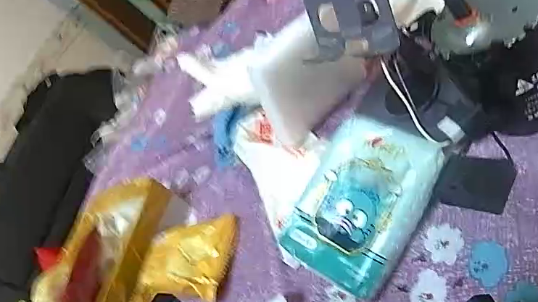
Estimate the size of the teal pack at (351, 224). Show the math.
Real size ≈ 7.4 cm
Opposite edges: (323, 275), (403, 131)
Apparent size = sqrt((403 - 323)^2 + (275 - 131)^2) = 165 px
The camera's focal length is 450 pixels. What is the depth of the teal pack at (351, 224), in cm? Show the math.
Depth = focal length * real size / apparent size = 450 * 7.4 / 165 = 20.2 cm
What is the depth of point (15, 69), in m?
1.381
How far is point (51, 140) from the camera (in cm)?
126.5
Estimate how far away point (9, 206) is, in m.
1.120
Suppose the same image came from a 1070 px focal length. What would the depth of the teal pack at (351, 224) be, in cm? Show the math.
Depth = focal length * real size / apparent size = 1070 * 7.4 / 165 = 48.0 cm
